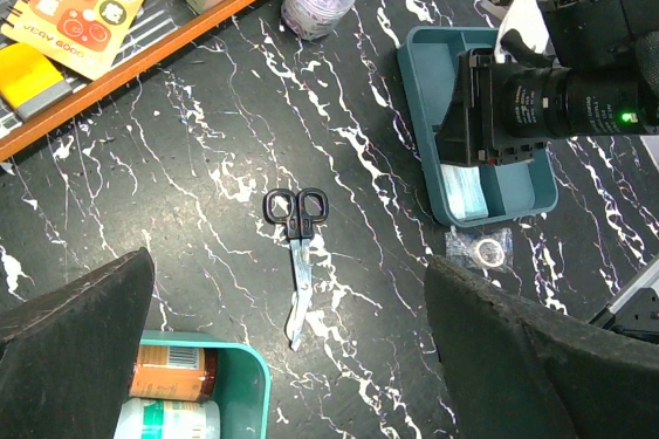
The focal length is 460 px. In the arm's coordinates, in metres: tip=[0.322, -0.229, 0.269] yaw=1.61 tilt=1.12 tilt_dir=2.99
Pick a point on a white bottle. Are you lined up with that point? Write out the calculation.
White bottle: at (160, 433)
Going straight down, the gripper lands at: (181, 288)
Error right in the picture ≈ -0.015 m
Error up in the picture ≈ -0.100 m
Picture right, in the arm's axes = (cos(yaw), sin(yaw)) = (cos(1.61), sin(1.61)) = (-0.039, 0.999)
Picture up, in the arm's axes = (-sin(yaw), cos(yaw)) = (-0.999, -0.039)
Move = error right * picture right + error up * picture up = -0.015 * (-0.039, 0.999) + (-0.100) * (-0.999, -0.039) = (0.100, -0.011) m
Goal = tip + move = (0.322, -0.229) + (0.100, -0.011) = (0.422, -0.240) m
Distance to move = sqrt(0.100^2 + (-0.011)^2) = 0.101 m
Lined up (within 0.02 m)? 0.101 >= 0.02, so no
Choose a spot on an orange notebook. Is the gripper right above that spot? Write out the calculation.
Orange notebook: at (74, 12)
Going straight down, the gripper lands at: (181, 288)
Error right in the picture ≈ -0.100 m
Error up in the picture ≈ 0.219 m
Picture right, in the arm's axes = (cos(yaw), sin(yaw)) = (cos(1.61), sin(1.61)) = (-0.039, 0.999)
Picture up, in the arm's axes = (-sin(yaw), cos(yaw)) = (-0.999, -0.039)
Move = error right * picture right + error up * picture up = -0.100 * (-0.039, 0.999) + 0.219 * (-0.999, -0.039) = (-0.215, -0.108) m
Goal = tip + move = (0.322, -0.229) + (-0.215, -0.108) = (0.107, -0.337) m
Distance to move = sqrt((-0.215)^2 + (-0.108)^2) = 0.241 m
Lined up (within 0.02 m)? 0.241 >= 0.02, so no
